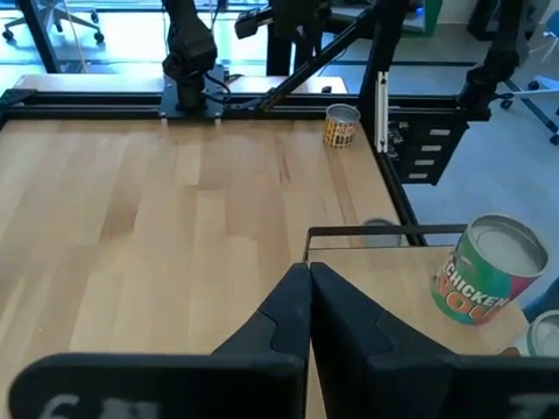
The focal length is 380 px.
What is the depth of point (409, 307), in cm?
34.9
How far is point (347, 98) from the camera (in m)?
0.827
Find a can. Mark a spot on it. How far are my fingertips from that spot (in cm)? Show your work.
Where the fingertips would meet: at (304, 279), depth ≈ 11.0 cm
Can: at (495, 263), depth ≈ 28.8 cm
Ahead = object depth - fingertip depth = 28.8 - 11.0 = 17.8 cm
Right of the fingertips ≈ 16.3 cm
Down from the fingertips ≈ 1.9 cm
Straight-line distance = √(ahead² + right² + down²) = √(17.8² + 16.3² + 1.9²) = 24.2 cm
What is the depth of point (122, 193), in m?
0.625
